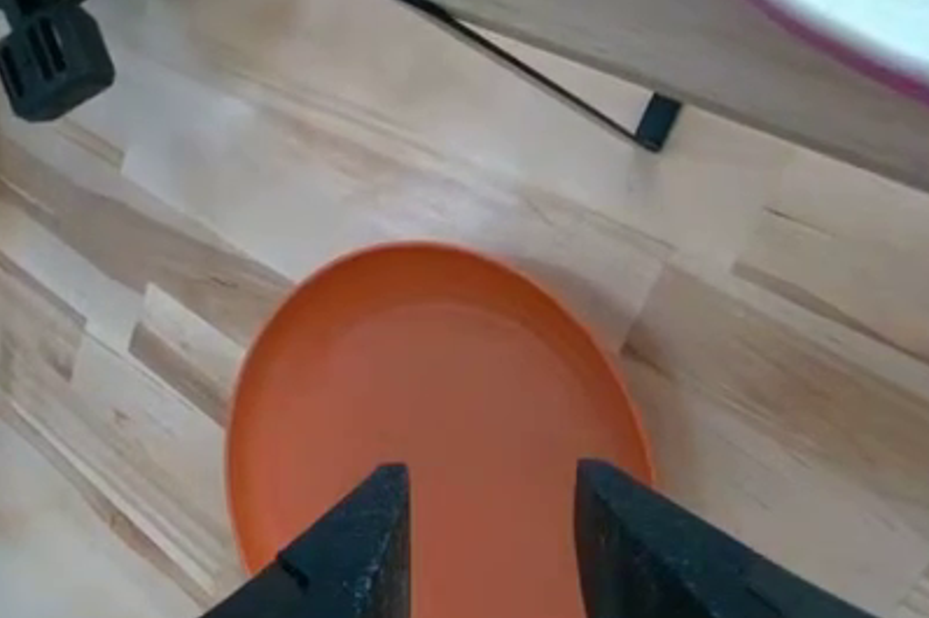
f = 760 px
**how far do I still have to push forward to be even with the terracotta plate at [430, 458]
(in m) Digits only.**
0.192

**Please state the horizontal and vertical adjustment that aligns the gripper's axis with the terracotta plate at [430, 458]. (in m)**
0.007 left, 0.093 down

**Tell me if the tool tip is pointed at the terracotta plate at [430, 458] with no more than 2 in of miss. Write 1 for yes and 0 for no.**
0

